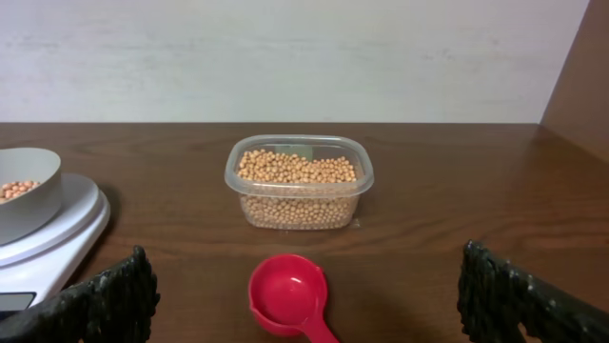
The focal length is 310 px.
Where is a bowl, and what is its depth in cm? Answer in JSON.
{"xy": [29, 163], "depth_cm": 33.2}
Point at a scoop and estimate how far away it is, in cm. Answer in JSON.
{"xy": [288, 287], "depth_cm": 26.9}
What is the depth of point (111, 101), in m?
0.573
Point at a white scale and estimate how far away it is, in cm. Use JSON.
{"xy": [41, 258], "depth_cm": 27.9}
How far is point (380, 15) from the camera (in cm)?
52.9
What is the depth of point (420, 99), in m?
0.611
